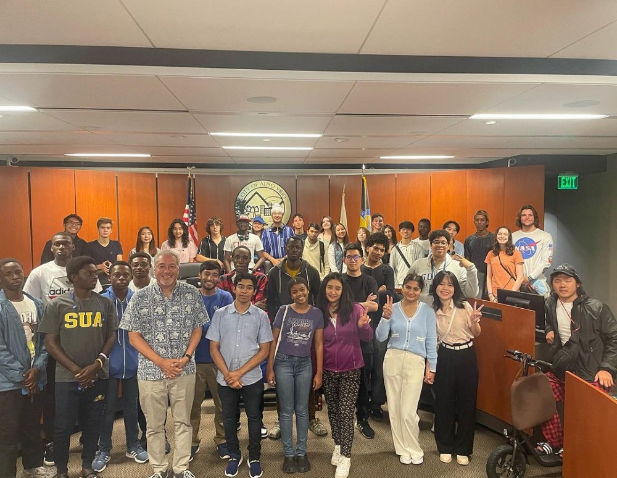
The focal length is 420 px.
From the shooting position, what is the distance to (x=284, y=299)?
163 inches

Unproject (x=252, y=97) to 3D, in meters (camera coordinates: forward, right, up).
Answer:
(3.64, -0.48, 1.22)

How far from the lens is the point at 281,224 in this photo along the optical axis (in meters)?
7.00

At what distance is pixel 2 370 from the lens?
2.93 meters

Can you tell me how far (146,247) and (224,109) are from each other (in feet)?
8.52

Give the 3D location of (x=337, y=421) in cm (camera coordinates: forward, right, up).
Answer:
(340, 23, -146)

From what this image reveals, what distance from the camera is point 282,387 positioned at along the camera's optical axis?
10.9 ft

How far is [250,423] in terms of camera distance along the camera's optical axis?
131 inches

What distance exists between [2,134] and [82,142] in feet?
3.10

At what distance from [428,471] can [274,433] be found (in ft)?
4.54

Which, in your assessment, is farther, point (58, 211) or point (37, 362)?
point (58, 211)

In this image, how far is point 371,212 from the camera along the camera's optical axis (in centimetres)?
918

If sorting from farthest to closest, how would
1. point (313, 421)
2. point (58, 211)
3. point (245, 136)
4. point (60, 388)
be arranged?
1. point (58, 211)
2. point (245, 136)
3. point (313, 421)
4. point (60, 388)

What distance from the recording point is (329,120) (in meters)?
4.60

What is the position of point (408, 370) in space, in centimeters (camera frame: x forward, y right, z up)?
(345, 82, -107)

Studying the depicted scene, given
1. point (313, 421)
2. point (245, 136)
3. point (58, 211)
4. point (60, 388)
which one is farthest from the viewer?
point (58, 211)

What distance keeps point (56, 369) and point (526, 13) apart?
3.83 m

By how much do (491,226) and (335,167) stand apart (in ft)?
11.3

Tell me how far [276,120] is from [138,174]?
5061mm

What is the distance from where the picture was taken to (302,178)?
9250 mm

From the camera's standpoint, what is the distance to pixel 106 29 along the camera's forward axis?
2.62 m

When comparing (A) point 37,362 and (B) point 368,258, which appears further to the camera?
(B) point 368,258
